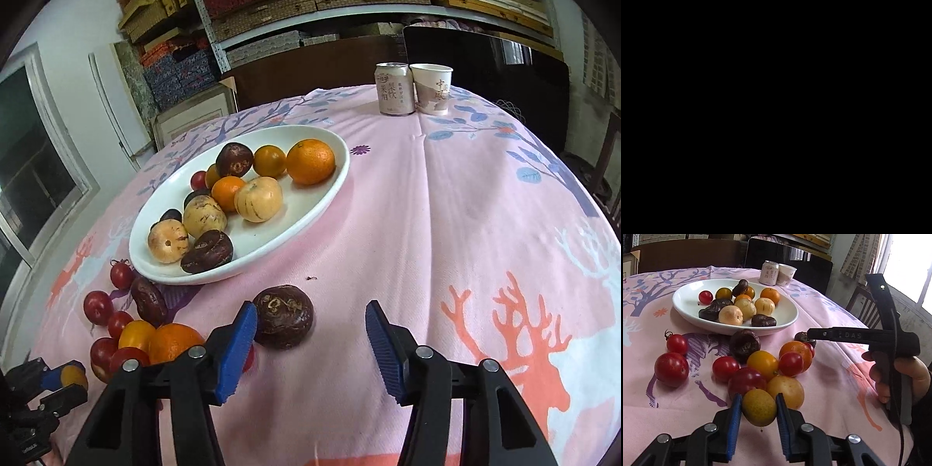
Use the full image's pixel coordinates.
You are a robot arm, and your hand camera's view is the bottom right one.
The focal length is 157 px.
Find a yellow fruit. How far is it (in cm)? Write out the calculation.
Position in the image: (759, 407)
Edge pixels: (745, 394), (773, 421)
Span in the image = sqrt((773 - 745)^2 + (421 - 394)^2) = 39 px
Actual span ≈ 2.9 cm
Depth = focal length * actual span / span in the image = 157 * 2.9 / 39 = 11.7 cm
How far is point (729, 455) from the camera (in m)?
0.062
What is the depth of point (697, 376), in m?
0.179
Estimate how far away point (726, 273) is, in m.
0.560
